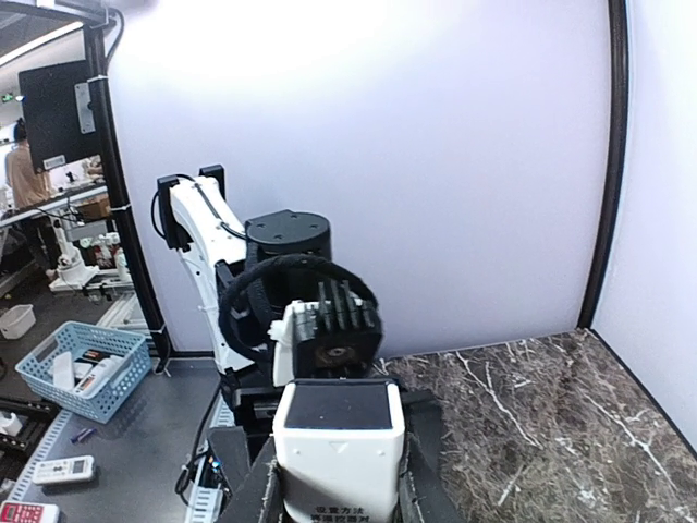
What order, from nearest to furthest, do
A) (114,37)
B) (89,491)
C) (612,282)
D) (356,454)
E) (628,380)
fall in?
(356,454) < (89,491) < (114,37) < (628,380) < (612,282)

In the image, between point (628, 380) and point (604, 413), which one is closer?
point (604, 413)

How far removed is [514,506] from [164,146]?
2.661 feet

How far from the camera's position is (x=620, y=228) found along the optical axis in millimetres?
658

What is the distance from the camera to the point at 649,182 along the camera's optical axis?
1.795ft

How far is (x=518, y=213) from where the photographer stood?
68.7cm

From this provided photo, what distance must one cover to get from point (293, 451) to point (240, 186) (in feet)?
2.010

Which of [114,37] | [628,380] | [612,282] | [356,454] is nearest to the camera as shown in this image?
[356,454]

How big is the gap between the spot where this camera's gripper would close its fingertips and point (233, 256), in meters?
0.275

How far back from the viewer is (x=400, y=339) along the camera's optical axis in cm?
78.9

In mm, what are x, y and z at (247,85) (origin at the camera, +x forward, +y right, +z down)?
(571, -153, -298)

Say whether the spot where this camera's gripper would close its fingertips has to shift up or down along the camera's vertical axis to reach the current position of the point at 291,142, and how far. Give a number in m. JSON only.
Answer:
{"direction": "up", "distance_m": 0.258}

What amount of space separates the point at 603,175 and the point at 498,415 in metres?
0.552

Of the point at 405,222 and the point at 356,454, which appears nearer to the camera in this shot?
the point at 356,454

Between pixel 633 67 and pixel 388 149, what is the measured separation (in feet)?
1.836

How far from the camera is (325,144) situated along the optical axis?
0.620 meters

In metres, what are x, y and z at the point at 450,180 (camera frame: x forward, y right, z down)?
(0.654, 0.205, -0.150)

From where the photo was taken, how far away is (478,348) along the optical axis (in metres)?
0.746

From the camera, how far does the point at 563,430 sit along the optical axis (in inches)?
20.10

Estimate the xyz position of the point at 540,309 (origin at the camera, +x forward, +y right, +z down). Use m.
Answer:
(0.784, 0.474, 0.112)

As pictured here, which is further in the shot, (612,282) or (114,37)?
(612,282)

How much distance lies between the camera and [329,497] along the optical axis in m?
0.081

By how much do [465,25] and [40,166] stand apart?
0.931 meters

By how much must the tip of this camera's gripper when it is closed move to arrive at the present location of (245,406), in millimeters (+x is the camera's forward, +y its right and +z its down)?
(97, -52, 28)

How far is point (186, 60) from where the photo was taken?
543 millimetres

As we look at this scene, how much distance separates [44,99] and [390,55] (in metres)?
0.732

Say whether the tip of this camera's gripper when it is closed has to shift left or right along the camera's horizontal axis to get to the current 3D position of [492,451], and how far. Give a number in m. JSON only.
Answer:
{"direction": "right", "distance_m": 0.244}
